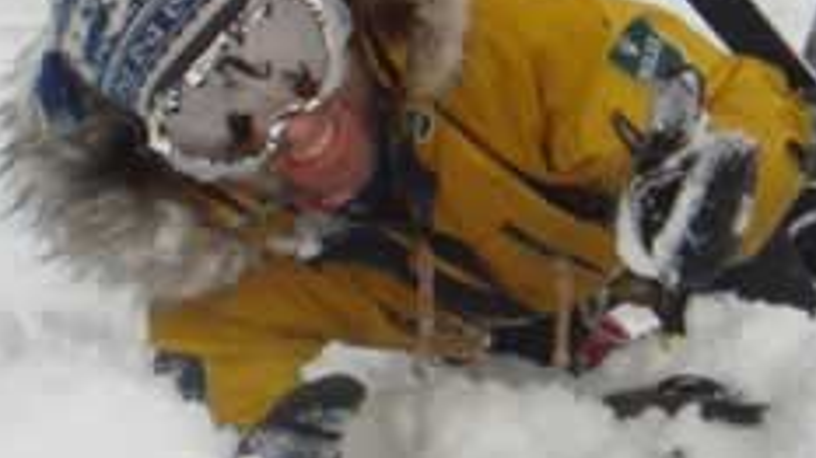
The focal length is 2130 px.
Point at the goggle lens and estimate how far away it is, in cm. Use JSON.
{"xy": [253, 82], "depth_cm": 203.1}
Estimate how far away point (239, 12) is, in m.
2.018
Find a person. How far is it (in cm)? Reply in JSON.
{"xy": [404, 145], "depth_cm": 222.6}
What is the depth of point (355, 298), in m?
2.368
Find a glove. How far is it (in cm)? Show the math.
Location: (684, 190)
Endpoints: (677, 288), (695, 71)
Apparent size = sqrt((695 - 677)^2 + (288 - 71)^2) = 218 px
Actual size: about 21.9 cm
Distance from the camera = focal length * actual size / apparent size = 2130 * 21.9 / 218 = 214.0 cm
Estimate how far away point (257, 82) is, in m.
2.032
